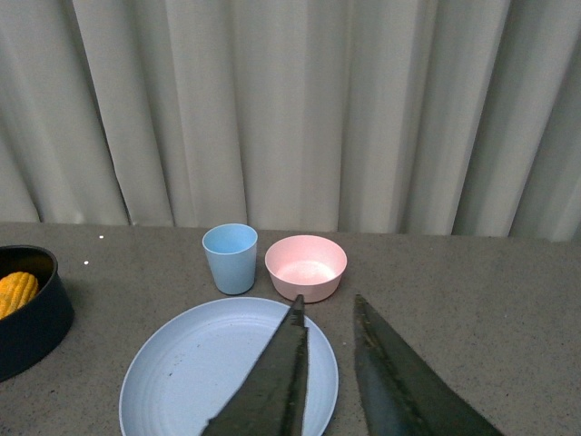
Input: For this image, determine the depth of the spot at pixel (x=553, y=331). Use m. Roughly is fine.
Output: Approximately 0.47m.
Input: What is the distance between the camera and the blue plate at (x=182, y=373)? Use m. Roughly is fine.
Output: Approximately 0.40m.
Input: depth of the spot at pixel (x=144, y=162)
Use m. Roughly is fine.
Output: Approximately 0.61m.
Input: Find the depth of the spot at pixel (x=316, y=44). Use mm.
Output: Approximately 508mm.
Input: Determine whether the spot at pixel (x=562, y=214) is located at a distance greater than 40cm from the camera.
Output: Yes.
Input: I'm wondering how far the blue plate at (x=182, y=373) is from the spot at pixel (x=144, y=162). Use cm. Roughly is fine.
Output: Approximately 36cm.
